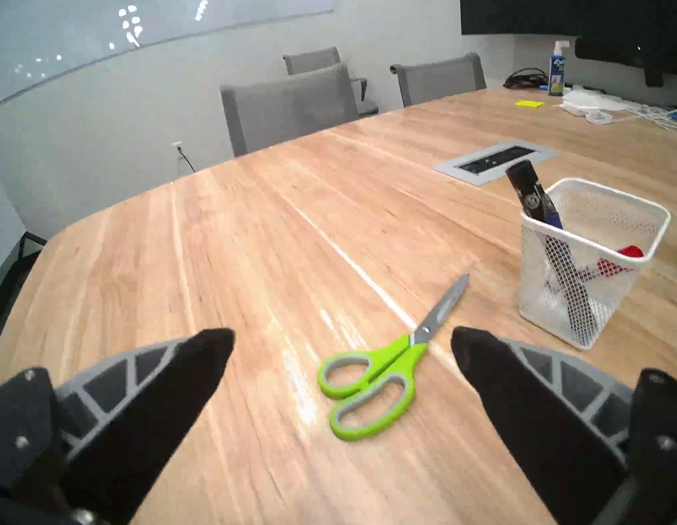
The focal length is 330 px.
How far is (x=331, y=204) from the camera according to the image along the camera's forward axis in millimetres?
546

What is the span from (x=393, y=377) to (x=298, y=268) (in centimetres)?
20.0

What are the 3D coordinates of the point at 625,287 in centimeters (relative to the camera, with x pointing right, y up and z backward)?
(19.5, -1.9, -19.4)

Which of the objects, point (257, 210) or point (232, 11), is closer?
point (257, 210)

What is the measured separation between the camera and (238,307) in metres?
0.370

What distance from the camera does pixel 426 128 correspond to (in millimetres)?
830

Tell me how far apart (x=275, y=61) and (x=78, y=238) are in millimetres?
2222

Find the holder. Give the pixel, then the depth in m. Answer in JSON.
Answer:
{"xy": [593, 264], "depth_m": 0.200}

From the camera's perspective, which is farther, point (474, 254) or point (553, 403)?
point (474, 254)

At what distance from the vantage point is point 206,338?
9.6 cm

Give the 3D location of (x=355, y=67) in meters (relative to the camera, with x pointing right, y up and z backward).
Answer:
(0.134, 1.521, -2.393)

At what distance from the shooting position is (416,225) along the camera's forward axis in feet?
1.483

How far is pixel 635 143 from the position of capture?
592 millimetres

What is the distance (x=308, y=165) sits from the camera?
73.0 centimetres

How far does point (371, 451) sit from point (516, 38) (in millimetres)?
1653

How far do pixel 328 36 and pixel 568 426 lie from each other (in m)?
2.925

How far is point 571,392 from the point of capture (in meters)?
0.070

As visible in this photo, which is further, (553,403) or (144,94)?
(144,94)
